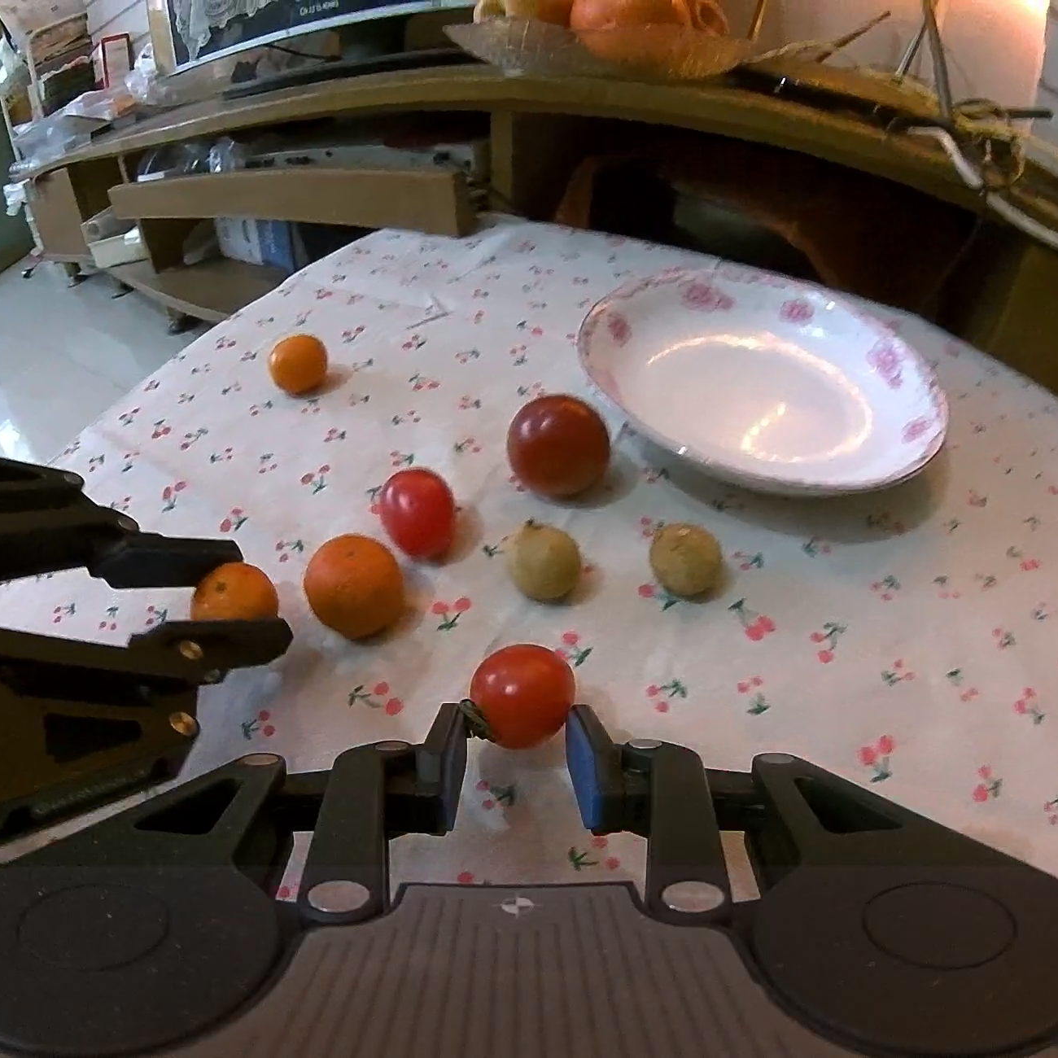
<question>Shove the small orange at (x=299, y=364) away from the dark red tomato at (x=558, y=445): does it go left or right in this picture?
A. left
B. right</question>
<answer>A.</answer>
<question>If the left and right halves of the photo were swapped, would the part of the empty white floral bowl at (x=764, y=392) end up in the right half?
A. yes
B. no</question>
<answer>B.</answer>
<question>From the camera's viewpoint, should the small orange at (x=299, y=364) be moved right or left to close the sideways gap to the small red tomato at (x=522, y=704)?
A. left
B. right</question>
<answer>B.</answer>
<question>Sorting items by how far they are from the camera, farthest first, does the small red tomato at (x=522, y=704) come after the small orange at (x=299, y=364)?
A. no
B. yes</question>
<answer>B.</answer>
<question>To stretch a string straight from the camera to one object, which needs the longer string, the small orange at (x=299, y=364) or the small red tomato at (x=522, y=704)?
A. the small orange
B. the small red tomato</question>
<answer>A.</answer>
